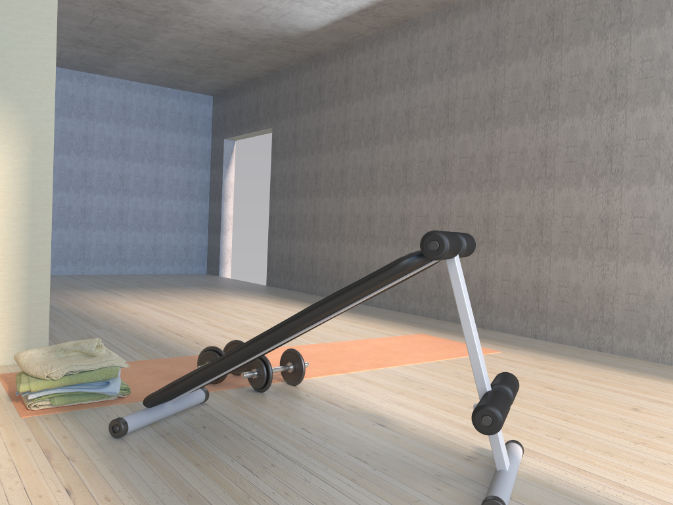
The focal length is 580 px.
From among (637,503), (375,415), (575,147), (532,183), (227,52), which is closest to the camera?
(637,503)

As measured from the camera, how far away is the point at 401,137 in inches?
220

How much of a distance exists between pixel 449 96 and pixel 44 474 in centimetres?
436

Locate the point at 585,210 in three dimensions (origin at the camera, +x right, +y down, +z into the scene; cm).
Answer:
(173, -30, 406)

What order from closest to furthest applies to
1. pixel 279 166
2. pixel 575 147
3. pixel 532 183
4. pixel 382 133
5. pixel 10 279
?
pixel 10 279 < pixel 575 147 < pixel 532 183 < pixel 382 133 < pixel 279 166

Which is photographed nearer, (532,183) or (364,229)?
(532,183)

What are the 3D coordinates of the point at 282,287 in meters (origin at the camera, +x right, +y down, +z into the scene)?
(-0.68, 0.43, 7.31)

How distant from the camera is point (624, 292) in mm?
3828

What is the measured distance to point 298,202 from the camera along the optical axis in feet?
23.1

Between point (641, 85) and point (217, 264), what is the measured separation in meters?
6.43

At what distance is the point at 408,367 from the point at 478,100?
260 cm

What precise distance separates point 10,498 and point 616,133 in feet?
12.7

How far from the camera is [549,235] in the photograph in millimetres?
4284

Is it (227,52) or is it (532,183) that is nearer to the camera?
(532,183)

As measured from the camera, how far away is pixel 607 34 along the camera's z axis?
12.9ft

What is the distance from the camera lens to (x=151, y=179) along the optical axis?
8563 millimetres

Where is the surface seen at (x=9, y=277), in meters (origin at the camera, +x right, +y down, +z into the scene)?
(-1.63, 0.12, 2.90)

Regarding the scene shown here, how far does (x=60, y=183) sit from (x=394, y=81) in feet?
15.9

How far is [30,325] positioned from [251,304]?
2.77m

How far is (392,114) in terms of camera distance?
5696 millimetres

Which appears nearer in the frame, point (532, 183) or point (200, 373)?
point (200, 373)

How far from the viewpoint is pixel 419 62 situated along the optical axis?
540 centimetres

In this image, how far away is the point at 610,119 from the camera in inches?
154
